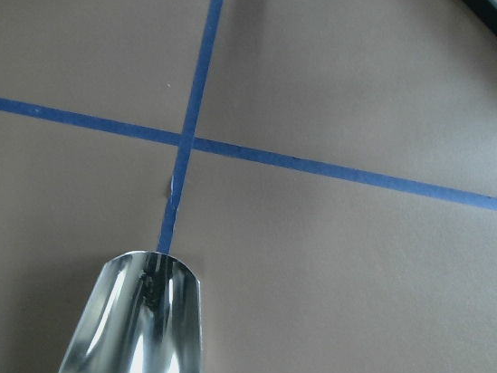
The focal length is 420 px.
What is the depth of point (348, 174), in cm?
33.0
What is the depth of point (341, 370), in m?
0.320
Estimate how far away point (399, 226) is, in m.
0.328
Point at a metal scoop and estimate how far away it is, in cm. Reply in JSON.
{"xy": [131, 360], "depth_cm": 29.0}
